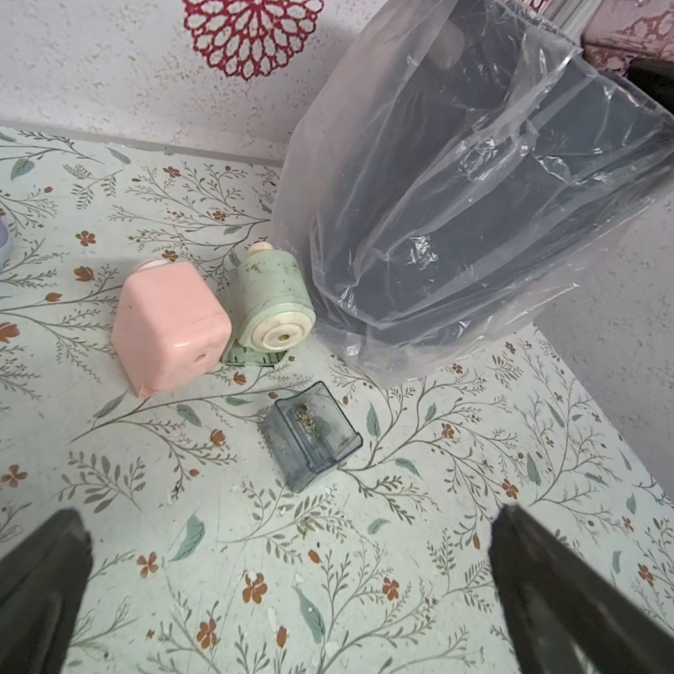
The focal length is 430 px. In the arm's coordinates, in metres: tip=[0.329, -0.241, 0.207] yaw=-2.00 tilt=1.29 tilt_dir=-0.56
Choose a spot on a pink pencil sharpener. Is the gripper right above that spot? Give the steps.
Pink pencil sharpener: at (170, 326)
Where the gripper would land: (140, 654)
Gap right in the picture ~ -0.031 m (measured parallel to the ground, though from here the point appears right of the landing spot)
Gap up in the picture ~ 0.140 m
Picture right, in the arm's axes = (cos(yaw), sin(yaw)) = (cos(-2.00), sin(-2.00)) = (-0.416, -0.909)
Picture up, in the arm's axes = (-sin(yaw), cos(yaw)) = (0.909, -0.416)
Move = gap right * picture right + gap up * picture up = -0.031 * (-0.416, -0.909) + 0.140 * (0.909, -0.416) = (0.140, -0.030) m
Goal = tip + move = (0.329, -0.241) + (0.140, -0.030) = (0.469, -0.271) m
Distance to move = sqrt(0.140**2 + (-0.030)**2) = 0.143 m
Lined up (within 0.02 m)? 0.143 >= 0.02, so no
